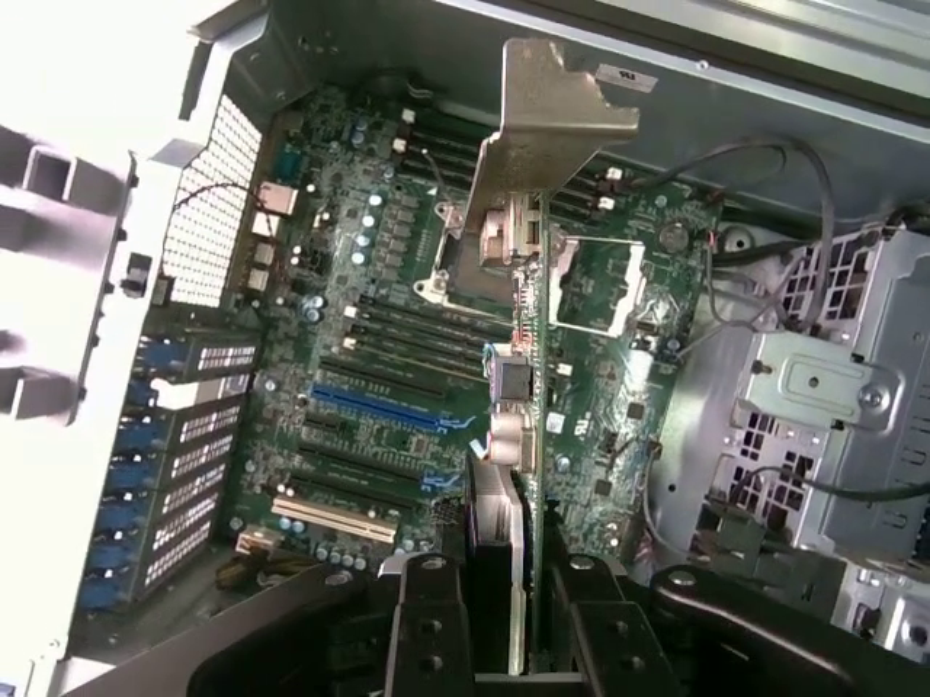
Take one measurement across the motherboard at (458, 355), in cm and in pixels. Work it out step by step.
Actual span ~ 29.9 cm
Endpoints: (246, 306), (665, 404)
Apparent span = sqrt((665 - 246)**2 + (404 - 306)**2) = 430 px
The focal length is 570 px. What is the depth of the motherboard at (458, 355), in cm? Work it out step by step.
Depth = focal length * actual span / apparent span = 570 * 29.9 / 430 = 39.6 cm
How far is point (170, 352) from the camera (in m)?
0.28
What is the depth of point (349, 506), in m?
0.40
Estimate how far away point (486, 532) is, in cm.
12.7
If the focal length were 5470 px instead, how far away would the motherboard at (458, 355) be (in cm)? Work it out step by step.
Depth = focal length * actual span / apparent span = 5470 * 29.9 / 430 = 380.4 cm
